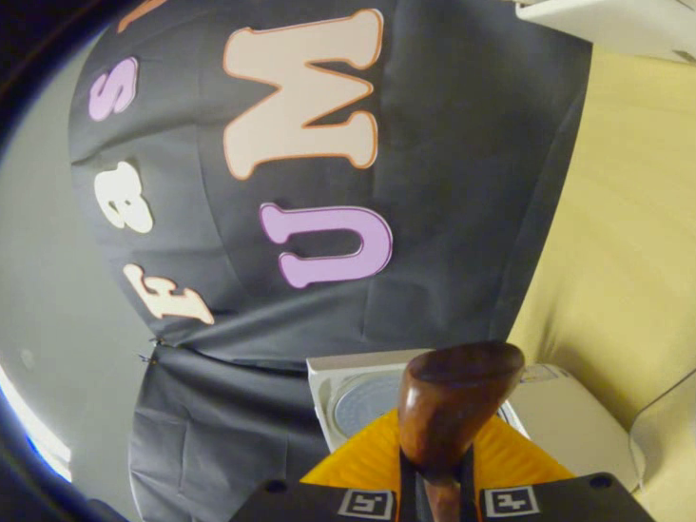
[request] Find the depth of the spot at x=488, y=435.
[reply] Approx. 0.090 meters
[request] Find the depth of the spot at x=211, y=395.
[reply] Approx. 0.934 meters
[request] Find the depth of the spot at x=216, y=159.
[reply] Approx. 0.619 meters
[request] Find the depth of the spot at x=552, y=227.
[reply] Approx. 0.454 meters
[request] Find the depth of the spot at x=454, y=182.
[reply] Approx. 0.554 meters
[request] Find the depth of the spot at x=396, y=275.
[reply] Approx. 0.725 meters
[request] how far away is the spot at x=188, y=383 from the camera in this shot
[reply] Approx. 0.929 meters
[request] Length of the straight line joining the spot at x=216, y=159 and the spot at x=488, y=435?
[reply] Approx. 0.726 meters
